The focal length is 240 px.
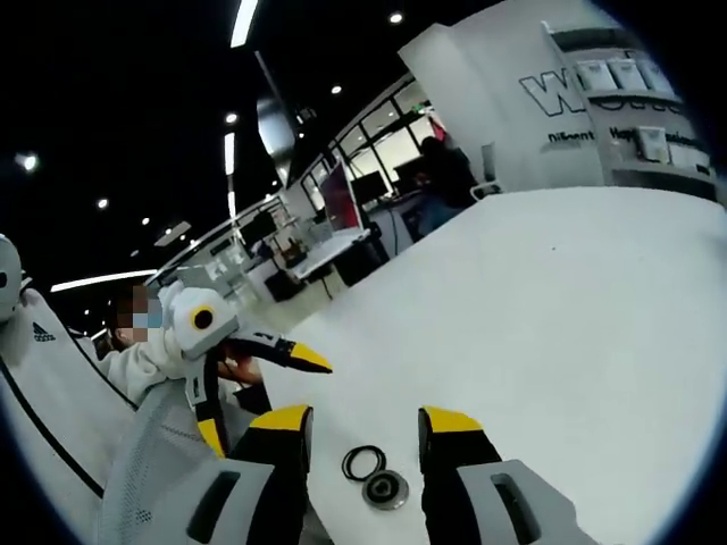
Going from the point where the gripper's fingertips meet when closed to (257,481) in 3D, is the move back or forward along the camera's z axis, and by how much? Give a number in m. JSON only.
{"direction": "back", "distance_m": 0.079}

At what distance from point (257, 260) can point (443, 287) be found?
3483mm

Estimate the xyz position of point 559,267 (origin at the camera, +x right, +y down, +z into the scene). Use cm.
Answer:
(35.4, -4.1, 33.5)

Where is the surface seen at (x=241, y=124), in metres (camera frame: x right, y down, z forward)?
(-1.559, -2.068, 2.177)

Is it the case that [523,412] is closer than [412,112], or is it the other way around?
[523,412]

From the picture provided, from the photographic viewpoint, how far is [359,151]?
3.618 m

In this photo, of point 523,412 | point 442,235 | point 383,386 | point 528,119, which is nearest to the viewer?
point 523,412

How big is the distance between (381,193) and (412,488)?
2.652m

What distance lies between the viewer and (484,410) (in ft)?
0.689

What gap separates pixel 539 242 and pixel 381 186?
2320 millimetres

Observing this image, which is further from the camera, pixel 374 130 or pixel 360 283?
pixel 374 130

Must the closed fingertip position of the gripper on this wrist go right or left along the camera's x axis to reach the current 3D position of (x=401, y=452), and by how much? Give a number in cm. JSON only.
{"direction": "right", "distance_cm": 3.3}

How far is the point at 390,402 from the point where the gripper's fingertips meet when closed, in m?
0.178

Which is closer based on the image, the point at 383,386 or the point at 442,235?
the point at 383,386

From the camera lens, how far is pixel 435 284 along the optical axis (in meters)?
0.504

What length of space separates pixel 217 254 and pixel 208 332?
4632 mm

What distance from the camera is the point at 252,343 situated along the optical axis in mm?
248

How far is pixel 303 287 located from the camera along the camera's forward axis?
3.483 m

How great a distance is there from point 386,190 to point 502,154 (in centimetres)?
134.4

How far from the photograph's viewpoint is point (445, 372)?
0.284 metres

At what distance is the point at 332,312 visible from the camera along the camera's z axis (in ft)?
2.009

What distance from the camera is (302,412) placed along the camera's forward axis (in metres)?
0.094

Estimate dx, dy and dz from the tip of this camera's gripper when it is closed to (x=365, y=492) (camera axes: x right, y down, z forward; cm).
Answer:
(-0.5, 12.7, 4.0)

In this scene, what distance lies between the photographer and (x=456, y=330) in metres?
0.344

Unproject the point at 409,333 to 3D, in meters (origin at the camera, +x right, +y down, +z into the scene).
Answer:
(0.073, 0.074, 0.395)

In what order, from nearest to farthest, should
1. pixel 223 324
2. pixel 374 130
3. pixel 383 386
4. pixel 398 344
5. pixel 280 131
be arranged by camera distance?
pixel 223 324
pixel 383 386
pixel 398 344
pixel 280 131
pixel 374 130

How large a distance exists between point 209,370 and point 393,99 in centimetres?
364.5
